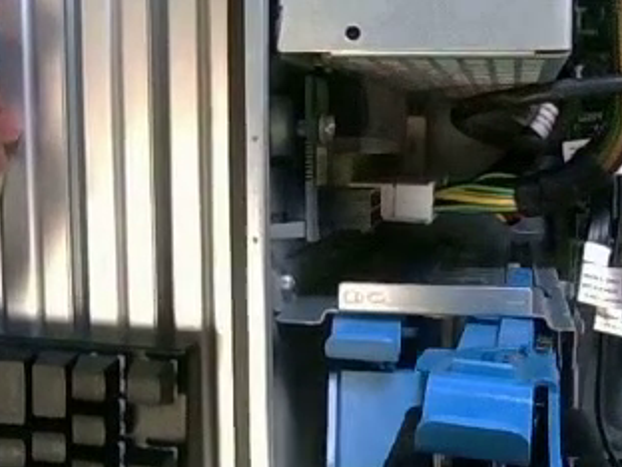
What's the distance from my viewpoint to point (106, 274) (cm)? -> 37.5 cm
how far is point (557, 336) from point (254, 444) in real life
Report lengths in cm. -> 7.2 cm
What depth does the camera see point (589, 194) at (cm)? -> 23.4 cm
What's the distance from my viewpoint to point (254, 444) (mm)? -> 178 mm
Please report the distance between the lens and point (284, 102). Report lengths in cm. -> 18.1 cm
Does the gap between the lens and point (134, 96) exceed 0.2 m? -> Yes
